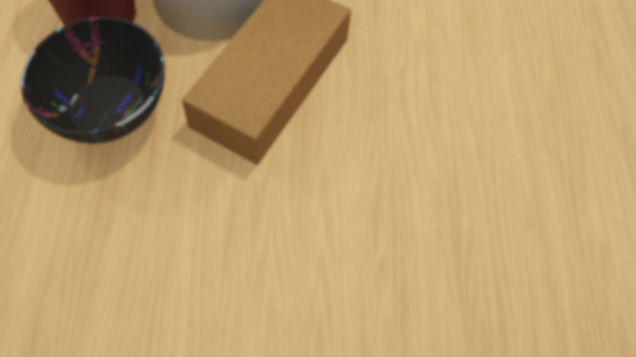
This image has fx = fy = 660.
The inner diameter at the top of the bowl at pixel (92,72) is 10cm.
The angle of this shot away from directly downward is 27°.
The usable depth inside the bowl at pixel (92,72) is 4cm.
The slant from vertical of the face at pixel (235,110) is 90°.
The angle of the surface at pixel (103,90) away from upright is 90°.
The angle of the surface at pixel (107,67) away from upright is 40°.
